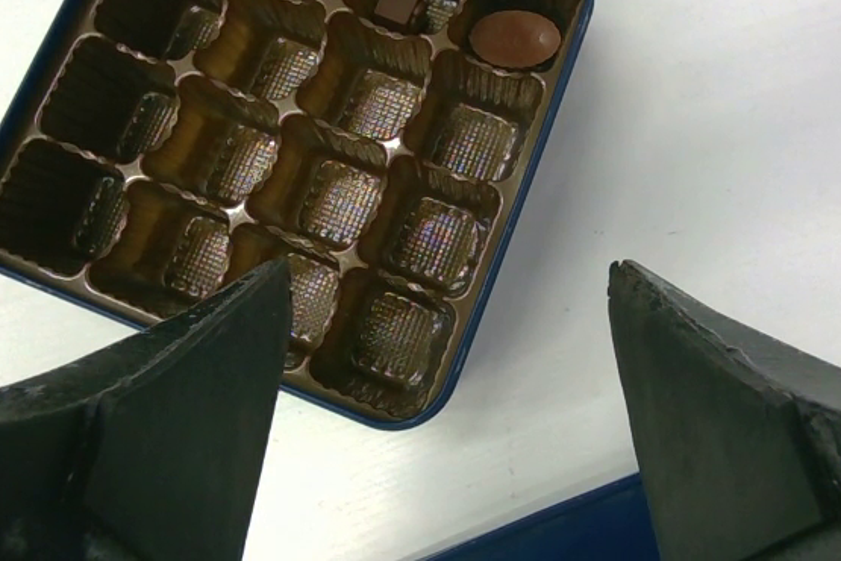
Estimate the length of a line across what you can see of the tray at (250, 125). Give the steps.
True span: about 18.4 cm
Edge pixels: (58, 15), (519, 205)
Apparent span = sqrt((519 - 58)^2 + (205 - 15)^2) = 499 px
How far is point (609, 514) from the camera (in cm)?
25.0
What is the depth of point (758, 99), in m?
0.28
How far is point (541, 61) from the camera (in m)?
0.27
